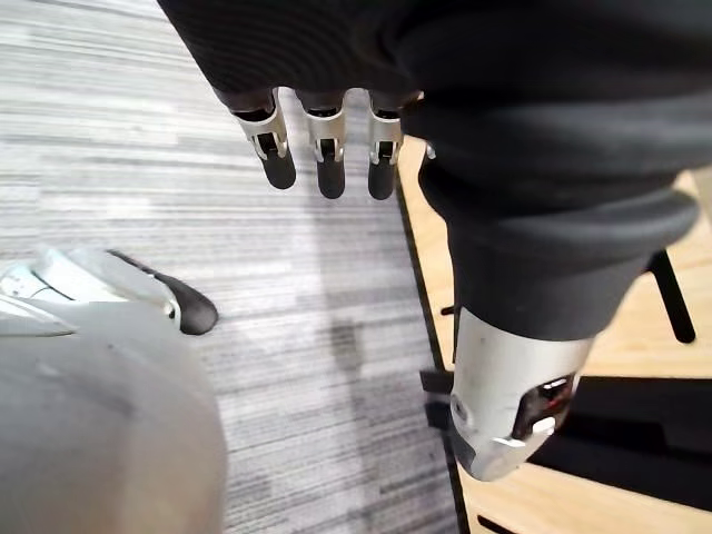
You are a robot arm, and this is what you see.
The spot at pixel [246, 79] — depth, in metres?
0.09
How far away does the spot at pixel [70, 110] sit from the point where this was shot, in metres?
0.60
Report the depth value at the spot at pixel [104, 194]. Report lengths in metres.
0.58
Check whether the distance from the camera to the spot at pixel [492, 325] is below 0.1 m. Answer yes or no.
Yes.
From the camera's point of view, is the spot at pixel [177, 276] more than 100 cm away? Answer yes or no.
No.
